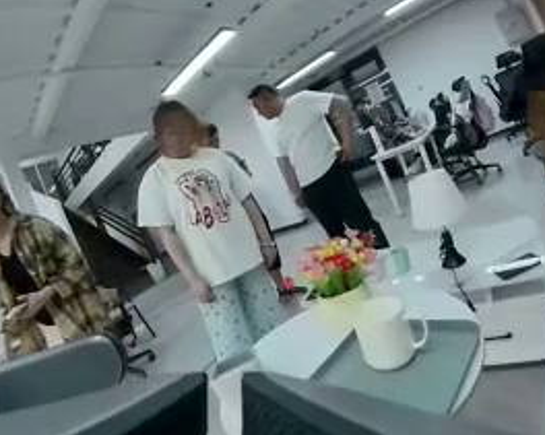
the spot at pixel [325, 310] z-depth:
0.66m
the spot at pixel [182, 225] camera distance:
1.27m
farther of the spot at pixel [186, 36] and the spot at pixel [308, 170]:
The spot at pixel [186, 36]
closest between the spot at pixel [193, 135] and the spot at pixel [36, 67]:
The spot at pixel [193, 135]
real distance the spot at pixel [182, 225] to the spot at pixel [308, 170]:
1.09m
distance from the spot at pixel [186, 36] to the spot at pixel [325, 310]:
3.52m
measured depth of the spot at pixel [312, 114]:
1.97m
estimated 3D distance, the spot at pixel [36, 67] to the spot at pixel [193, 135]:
2.23m
